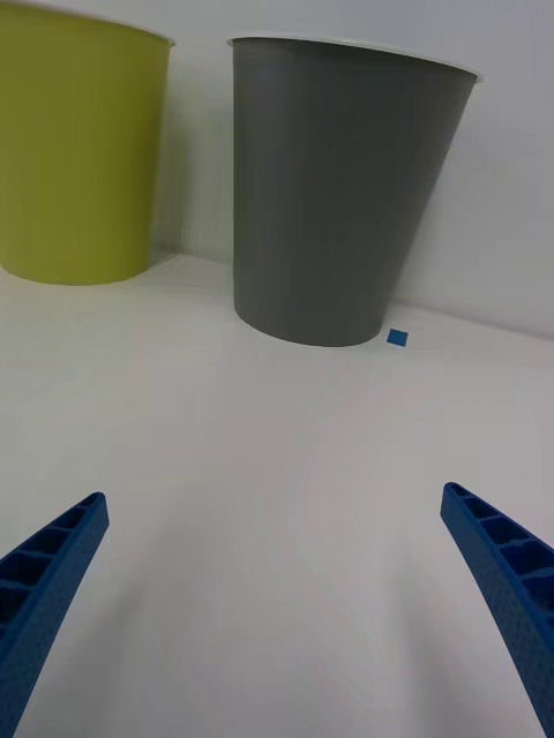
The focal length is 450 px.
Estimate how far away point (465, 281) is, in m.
0.52
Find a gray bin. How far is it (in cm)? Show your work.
Pixel: (334, 173)
Edges: (310, 344), (356, 48)
Apparent size = sqrt((356 - 310)^2 + (344 - 48)^2) = 300 px
Real size: about 22.5 cm
Distance from the camera = focal length * real size / apparent size = 450 * 22.5 / 300 = 33.8 cm
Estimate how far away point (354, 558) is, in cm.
22.0
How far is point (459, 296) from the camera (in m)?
0.53
